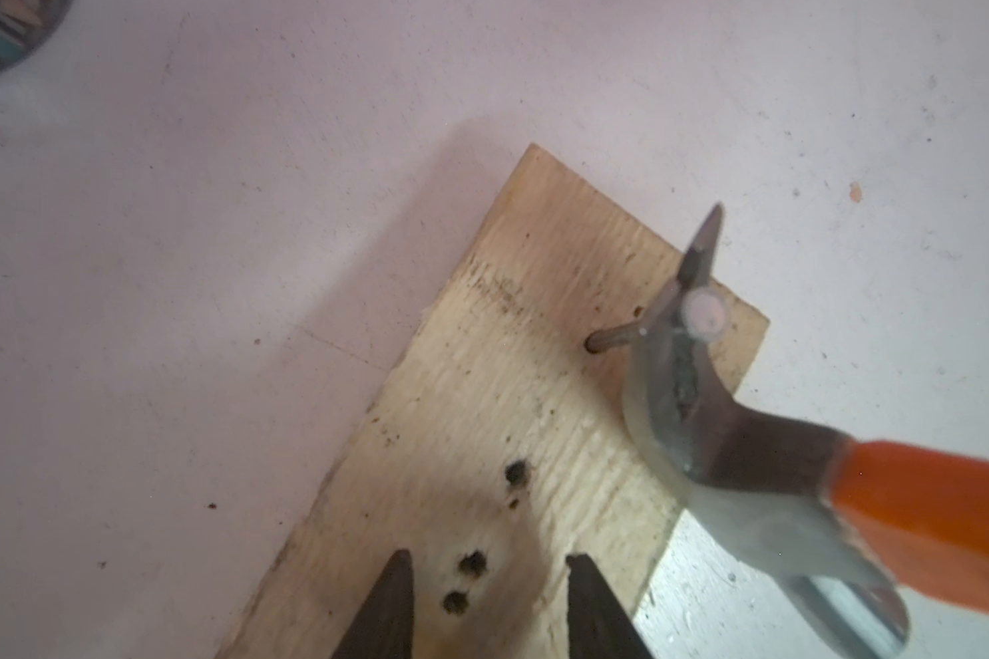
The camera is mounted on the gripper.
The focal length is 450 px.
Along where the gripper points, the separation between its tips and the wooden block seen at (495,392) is 26 millimetres.
